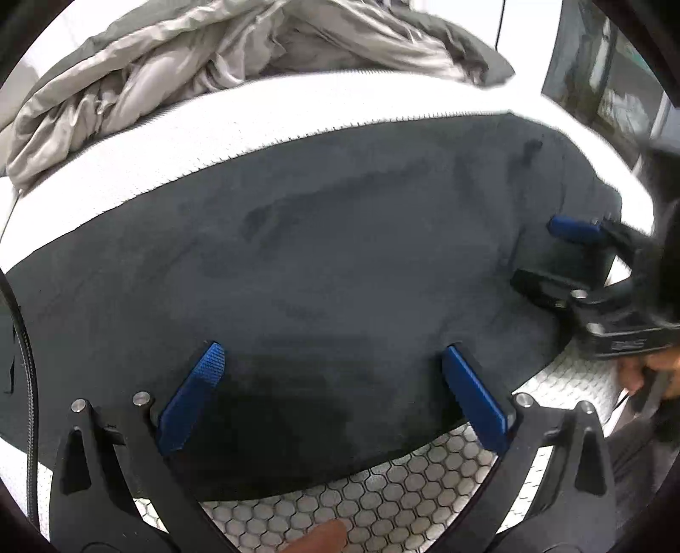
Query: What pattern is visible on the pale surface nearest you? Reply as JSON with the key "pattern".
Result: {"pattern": "hexagons"}
Query: Give me the range from the camera to the point at pixel 340,264. Tell me briefly.
Result: Roughly 16.4 centimeters from the viewpoint.
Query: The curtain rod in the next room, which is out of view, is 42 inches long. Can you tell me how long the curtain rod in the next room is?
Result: The curtain rod in the next room is 42 inches long.
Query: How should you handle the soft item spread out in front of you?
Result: Pinch it gently by an edge and lift slowly so it doesn't bunch up.
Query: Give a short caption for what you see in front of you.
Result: Dark fabric laid out between grippers
Query: Could you check if the spot at 117,323 is closer to the camera than 7 centimeters? Write 1 for yes and 0 for no.
Result: 0
